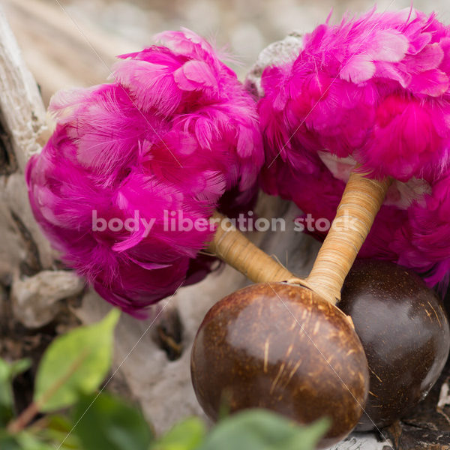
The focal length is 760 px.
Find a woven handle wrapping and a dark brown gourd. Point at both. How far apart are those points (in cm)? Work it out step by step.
Woven handle wrapping: pixel (346, 234), depth ≈ 50.7 cm
Dark brown gourd: pixel (395, 337), depth ≈ 49.5 cm
Gap across the image ≈ 7.3 cm
Depth gap = 50.7 − 49.5 = 1.2 cm
Distance = √(gap across the image² + depth gap²) = √(7.3² + 1.2²) = 7.4 cm
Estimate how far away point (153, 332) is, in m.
0.646
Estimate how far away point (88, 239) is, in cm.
52.4
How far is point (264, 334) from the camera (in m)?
0.426
